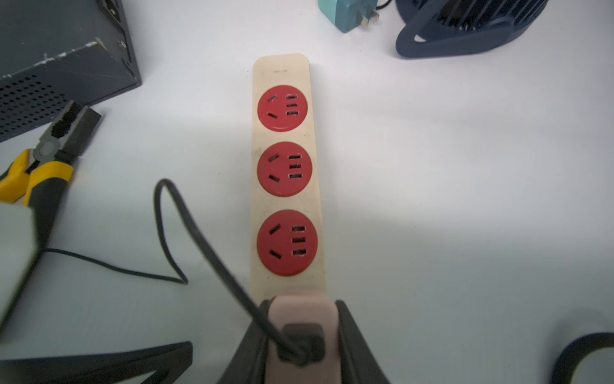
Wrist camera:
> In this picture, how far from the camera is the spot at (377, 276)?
Roughly 15.0 cm.
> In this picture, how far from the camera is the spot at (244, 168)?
Roughly 17.7 cm.
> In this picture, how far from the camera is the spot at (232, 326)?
Roughly 14.4 cm.
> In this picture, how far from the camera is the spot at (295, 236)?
Roughly 13.0 cm.
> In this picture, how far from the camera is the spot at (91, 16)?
Roughly 17.4 cm.
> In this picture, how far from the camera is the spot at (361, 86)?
Roughly 19.6 cm.
